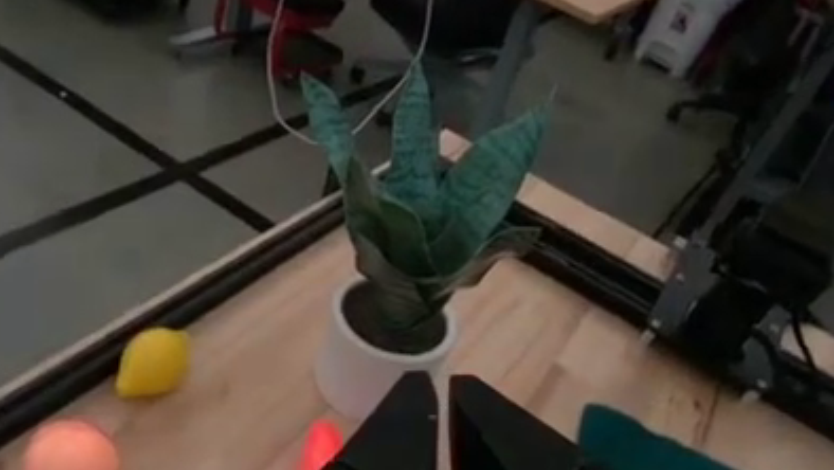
<question>Compute the distance between the fingertips and the white pot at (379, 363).</question>
<answer>I'd put it at 36.8cm.</answer>
<question>For the fingers to point straight at the peach ball, how much horizontal and vertical travel is needed?</question>
<answer>18.9cm left and 17.0cm down, roughly.</answer>
<question>Find the left/right offset of the lemon relative to the tips of the gripper.</question>
<answer>16.8cm left, more or less.</answer>
<question>How far forward of the tool tip is the lemon, along the tool axis?</question>
<answer>33.1cm from the fingertips.</answer>
<question>How far should I advance the hand so its fingertips are level with the peach ball?</question>
<answer>The peach ball is 23.9cm ahead.</answer>
